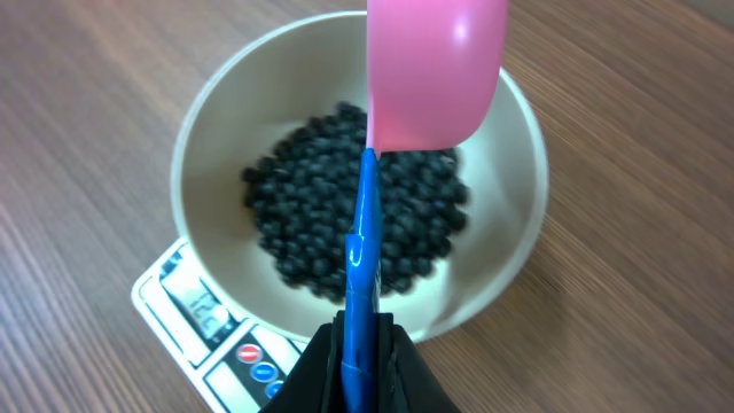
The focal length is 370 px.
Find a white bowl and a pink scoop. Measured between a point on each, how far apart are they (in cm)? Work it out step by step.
White bowl: at (281, 84), depth ≈ 21.6 cm
Pink scoop: at (434, 38), depth ≈ 10.0 cm
Gap across the image ≈ 7.1 cm
Depth gap = 21.6 - 10.0 = 11.6 cm
Total distance = √(gap across the image² + depth gap²) = √(7.1² + 11.6²) = 13.6 cm
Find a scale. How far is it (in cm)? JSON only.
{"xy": [235, 359], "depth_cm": 22.4}
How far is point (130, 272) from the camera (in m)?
0.26
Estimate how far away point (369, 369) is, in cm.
7.5
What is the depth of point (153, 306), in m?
0.24
